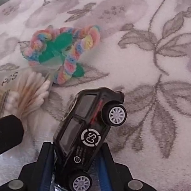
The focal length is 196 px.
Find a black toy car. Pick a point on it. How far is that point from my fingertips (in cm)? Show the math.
Where the fingertips would meet: pixel (74, 150), depth ≈ 12.9 cm
Black toy car: pixel (88, 134), depth ≈ 10.6 cm
Forward = object depth − fingertip depth = 10.6 − 12.9 = -2.3 cm
Right of the fingertips ≈ 0.7 cm
Down from the fingertips ≈ -1.6 cm
Distance = √(forward² + right² + down²) = √((-2.3)² + 0.7² + (-1.6)²) = 2.9 cm
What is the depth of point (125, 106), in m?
0.136
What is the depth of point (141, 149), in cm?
11.9
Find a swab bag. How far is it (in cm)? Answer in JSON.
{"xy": [5, 98], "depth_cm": 13.4}
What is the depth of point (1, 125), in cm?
10.8
